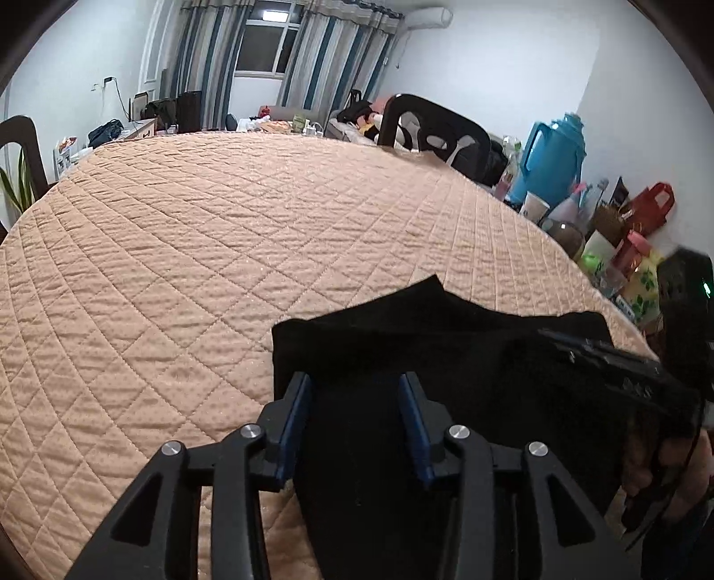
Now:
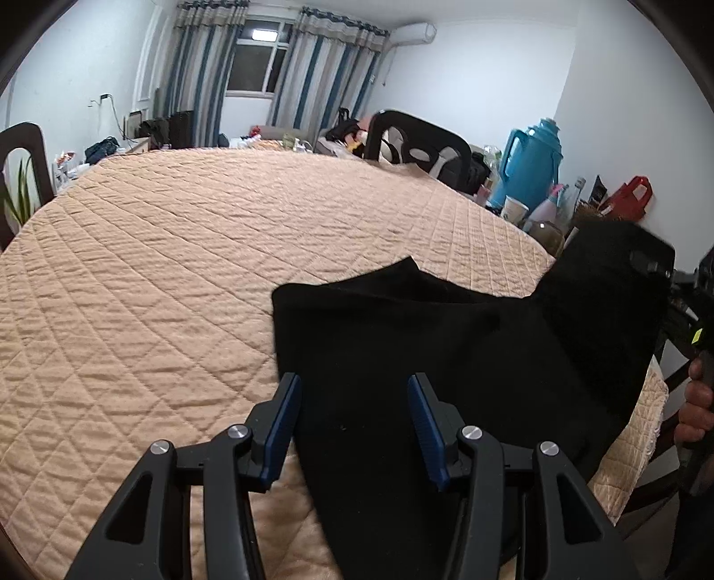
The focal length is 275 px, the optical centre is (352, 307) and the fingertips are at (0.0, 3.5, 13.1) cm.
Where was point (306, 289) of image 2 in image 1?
[317, 321]
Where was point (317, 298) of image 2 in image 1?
[330, 334]
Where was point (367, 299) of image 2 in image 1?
[389, 332]
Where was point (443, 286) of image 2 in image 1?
[471, 311]
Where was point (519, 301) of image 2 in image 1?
[544, 322]
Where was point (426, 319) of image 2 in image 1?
[454, 350]
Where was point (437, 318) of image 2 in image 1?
[465, 348]
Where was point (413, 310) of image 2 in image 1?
[441, 343]
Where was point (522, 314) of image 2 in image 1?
[550, 338]
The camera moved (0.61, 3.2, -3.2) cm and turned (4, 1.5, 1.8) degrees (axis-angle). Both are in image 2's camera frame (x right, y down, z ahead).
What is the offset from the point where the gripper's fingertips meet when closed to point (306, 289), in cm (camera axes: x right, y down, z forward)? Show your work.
In image 1: (317, 321)
Lens distortion: small
Without the rotation = (317, 321) rotated by (-4, -1.5, -1.8) degrees = (310, 342)
Shift in y = 342 - 289 = 53 px
Pixels from centre = 342 - 307 = 35 px
Depth = (focal length · move down - pixels from centre · move ahead) / shift = (275 · 3.2 - 35 · (-3.2)) / 53 = (880 - (-112)) / 53 = 992 / 53 = 18.7 cm
Right of the camera = (x - centre x) · depth / focal length = (306 - 352) · 18.7 / 275 = -3.1 cm
Down from the camera = (y - centre y) · depth / focal length = (289 - 307) · 18.7 / 275 = -1.2 cm
Offset = (right, down, depth) - fingertips = (-3.1, -1.2, 18.7) - (0.0, 3.5, 13.1) = (-3.1, -4.7, 5.6) cm
Between the fingers? no
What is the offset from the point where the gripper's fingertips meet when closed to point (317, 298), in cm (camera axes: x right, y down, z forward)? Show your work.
In image 1: (330, 334)
Lens distortion: small
Without the rotation = (330, 334) rotated by (-4, -1.5, -1.8) degrees = (324, 354)
Shift in y = 354 - 298 = 56 px
Pixels from centre = 354 - 307 = 47 px
Depth = (focal length · move down - pixels from centre · move ahead) / shift = (275 · 3.2 - 47 · (-3.2)) / 56 = (880 - (-150.4)) / 56 = 1030.4 / 56 = 18.4 cm
Right of the camera = (x - centre x) · depth / focal length = (317 - 352) · 18.4 / 275 = -2.3 cm
Down from the camera = (y - centre y) · depth / focal length = (298 - 307) · 18.4 / 275 = -0.6 cm
Offset = (right, down, depth) - fingertips = (-2.3, -0.6, 18.4) - (0.0, 3.5, 13.1) = (-2.3, -4.1, 5.3) cm
Between the fingers? no
